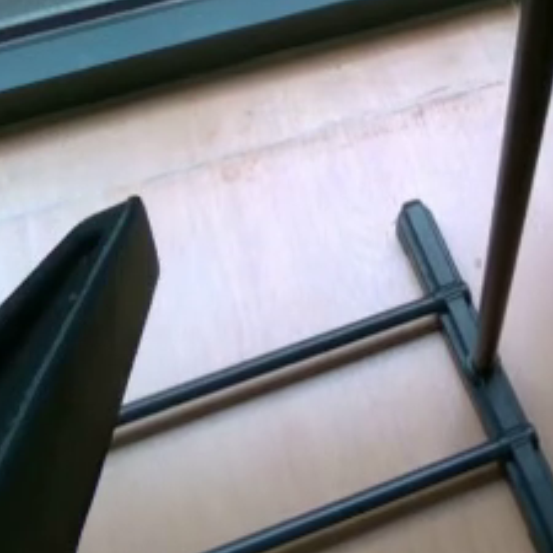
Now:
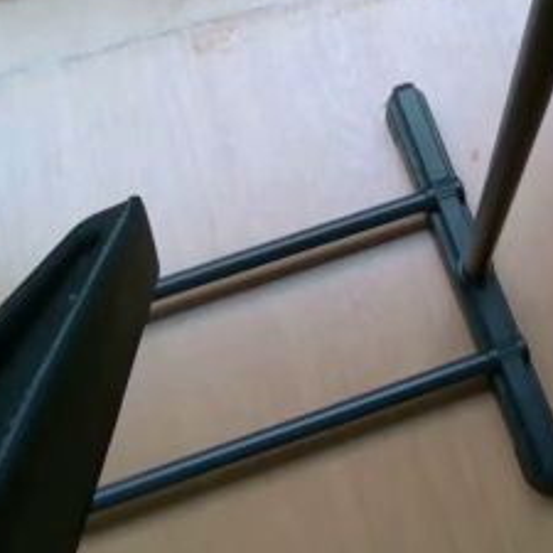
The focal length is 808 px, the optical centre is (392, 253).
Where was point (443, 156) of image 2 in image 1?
[449, 262]
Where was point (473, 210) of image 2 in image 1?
[477, 302]
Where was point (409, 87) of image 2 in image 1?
[416, 203]
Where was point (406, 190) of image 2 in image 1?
[417, 294]
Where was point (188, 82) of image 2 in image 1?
[217, 207]
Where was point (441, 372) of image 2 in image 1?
[454, 460]
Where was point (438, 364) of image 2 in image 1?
[452, 453]
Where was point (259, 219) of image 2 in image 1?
[281, 326]
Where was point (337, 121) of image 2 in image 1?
[352, 237]
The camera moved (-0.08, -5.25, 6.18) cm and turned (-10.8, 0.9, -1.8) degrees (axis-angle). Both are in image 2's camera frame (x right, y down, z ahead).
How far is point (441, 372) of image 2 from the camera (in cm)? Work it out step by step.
Match in image 1: (454, 460)
Lens distortion: small
With the camera's turn undone = (454, 460) rotated by (10.8, -0.9, 1.8) degrees = (436, 305)
Disparity in y = 305 - 372 = -67 px
Pixels from centre = 305 - 253 = 52 px
Depth = (focal length * move down - pixels from centre * move ahead) / disparity = (808 * (-5.25) - 52 * 6.18) / (-67) = (-4242 - 321.36) / (-67) = -4563.36 / (-67) = 68.1 cm
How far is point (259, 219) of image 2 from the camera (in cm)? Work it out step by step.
Match in image 1: (281, 326)
Lens distortion: small
With the camera's turn undone = (281, 326) rotated by (10.8, -0.9, 1.8) degrees = (268, 170)
Disparity in y = 170 - 219 = -49 px
Pixels from centre = 170 - 253 = -83 px
Depth = (focal length * move down - pixels from centre * move ahead) / disparity = (808 * (-5.25) - (-83) * 6.18) / (-49) = (-4242 - (-512.94)) / (-49) = -3729.06 / (-49) = 76.1 cm
